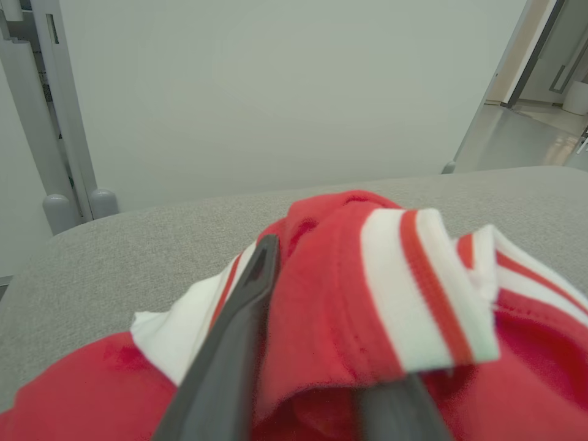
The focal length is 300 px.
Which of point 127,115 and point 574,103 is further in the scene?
point 574,103

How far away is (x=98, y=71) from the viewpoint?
0.453 metres

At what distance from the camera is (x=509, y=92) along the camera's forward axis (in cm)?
325.9

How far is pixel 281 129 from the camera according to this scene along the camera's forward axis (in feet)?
2.095

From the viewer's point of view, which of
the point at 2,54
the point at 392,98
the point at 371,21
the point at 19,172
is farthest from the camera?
the point at 392,98

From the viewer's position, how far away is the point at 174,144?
0.560m

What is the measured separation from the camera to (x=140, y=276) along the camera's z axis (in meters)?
0.231

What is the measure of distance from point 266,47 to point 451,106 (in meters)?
0.542

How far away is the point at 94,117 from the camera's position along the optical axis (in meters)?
0.482

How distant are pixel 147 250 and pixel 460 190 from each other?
0.384 meters

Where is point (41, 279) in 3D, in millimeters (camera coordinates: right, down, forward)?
(-207, 48, 234)

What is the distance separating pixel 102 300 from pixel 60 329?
0.105ft

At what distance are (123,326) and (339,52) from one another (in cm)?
60.7

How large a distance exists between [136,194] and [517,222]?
24.05 inches

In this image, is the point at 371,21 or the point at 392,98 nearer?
the point at 371,21

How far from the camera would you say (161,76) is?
492 mm

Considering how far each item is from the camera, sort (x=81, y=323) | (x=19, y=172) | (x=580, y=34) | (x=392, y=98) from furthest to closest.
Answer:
(x=580, y=34) → (x=392, y=98) → (x=19, y=172) → (x=81, y=323)

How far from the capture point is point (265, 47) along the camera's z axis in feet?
1.768

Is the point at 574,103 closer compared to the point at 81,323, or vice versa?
the point at 81,323

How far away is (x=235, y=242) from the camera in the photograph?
0.269 metres

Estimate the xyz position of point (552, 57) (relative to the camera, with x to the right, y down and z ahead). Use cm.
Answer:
(287.9, -181.4, 329.6)

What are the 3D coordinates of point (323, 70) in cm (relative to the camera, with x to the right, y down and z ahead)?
(5.9, -29.5, 60.7)

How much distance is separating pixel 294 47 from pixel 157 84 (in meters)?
0.250
